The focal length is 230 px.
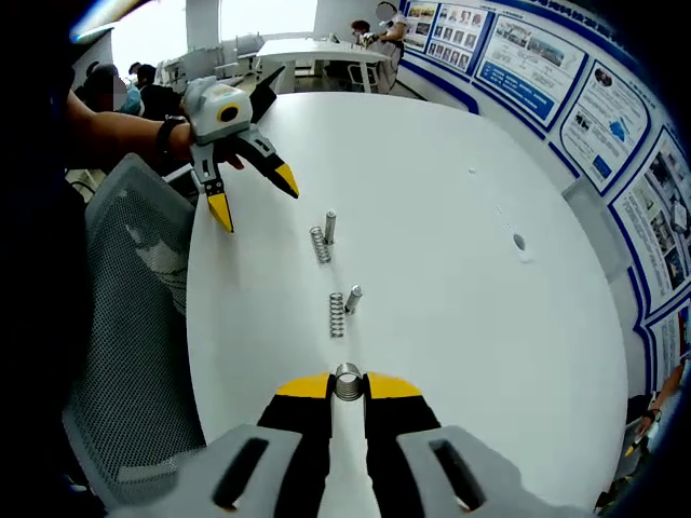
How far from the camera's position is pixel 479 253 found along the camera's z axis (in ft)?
1.133

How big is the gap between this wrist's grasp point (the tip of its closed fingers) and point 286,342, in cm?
13.9

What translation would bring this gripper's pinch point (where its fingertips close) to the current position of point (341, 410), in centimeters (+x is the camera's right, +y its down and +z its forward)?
(-1.2, 9.5, 8.6)

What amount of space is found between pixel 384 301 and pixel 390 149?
1.154 ft

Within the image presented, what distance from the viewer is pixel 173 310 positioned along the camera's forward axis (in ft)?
0.780

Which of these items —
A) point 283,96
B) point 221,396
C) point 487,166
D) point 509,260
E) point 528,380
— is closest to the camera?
point 221,396

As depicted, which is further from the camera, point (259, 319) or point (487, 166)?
point (487, 166)

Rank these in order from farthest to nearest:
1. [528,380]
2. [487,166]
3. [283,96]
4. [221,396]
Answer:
1. [283,96]
2. [487,166]
3. [528,380]
4. [221,396]

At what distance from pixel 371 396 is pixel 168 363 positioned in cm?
26.5

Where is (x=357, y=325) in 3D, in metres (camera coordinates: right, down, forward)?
(0.010, 0.070, 0.262)

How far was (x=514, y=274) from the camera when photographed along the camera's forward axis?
33.7cm

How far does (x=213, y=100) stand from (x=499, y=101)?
8.760ft

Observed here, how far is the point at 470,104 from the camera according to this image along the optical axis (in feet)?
6.163

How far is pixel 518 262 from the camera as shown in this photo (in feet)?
1.159

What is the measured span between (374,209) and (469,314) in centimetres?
21.5

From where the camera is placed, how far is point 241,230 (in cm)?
30.2

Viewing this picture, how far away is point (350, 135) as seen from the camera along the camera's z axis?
0.461 metres

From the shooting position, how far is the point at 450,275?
0.314 m

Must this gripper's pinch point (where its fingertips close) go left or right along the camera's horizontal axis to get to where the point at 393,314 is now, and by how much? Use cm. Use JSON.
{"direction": "right", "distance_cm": 5.0}

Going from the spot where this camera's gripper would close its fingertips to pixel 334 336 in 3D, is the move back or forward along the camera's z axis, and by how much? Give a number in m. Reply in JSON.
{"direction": "forward", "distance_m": 0.126}

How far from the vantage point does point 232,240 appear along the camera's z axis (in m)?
0.292

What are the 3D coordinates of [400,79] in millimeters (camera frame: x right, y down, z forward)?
(839, -3110, 2776)

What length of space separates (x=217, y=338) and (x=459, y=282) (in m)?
0.336

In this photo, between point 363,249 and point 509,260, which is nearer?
point 363,249

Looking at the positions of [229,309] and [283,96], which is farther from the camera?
[283,96]

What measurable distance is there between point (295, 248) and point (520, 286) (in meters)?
0.389

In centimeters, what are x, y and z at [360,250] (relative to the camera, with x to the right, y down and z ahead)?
(1.4, -2.1, 31.1)
